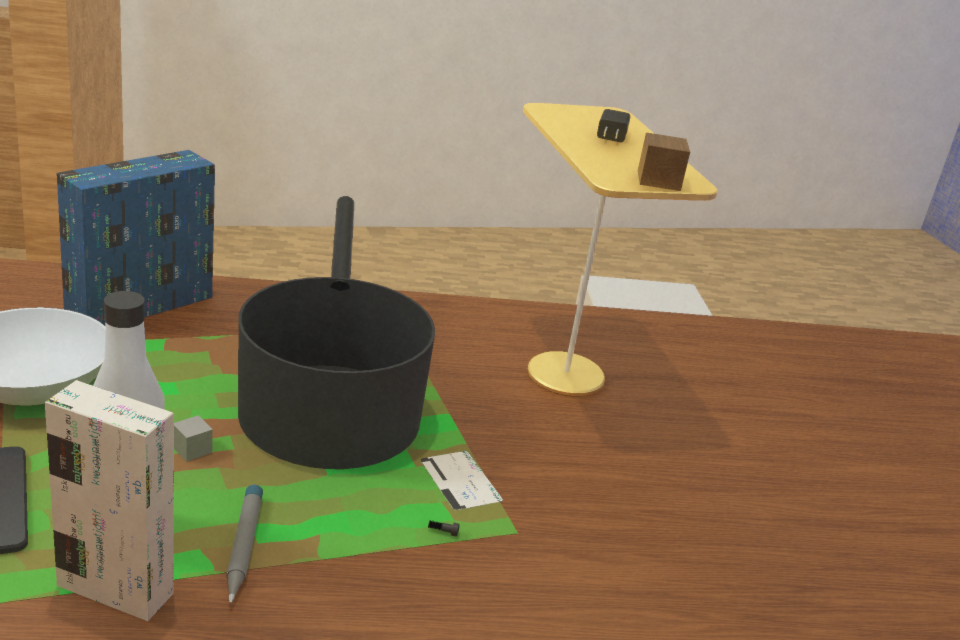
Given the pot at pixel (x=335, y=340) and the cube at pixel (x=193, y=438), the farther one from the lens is the pot.
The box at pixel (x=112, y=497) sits 0.8 m from the camera.
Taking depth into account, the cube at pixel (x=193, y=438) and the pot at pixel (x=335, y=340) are 0.2 m apart.
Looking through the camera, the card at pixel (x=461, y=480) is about 1.1 m away.
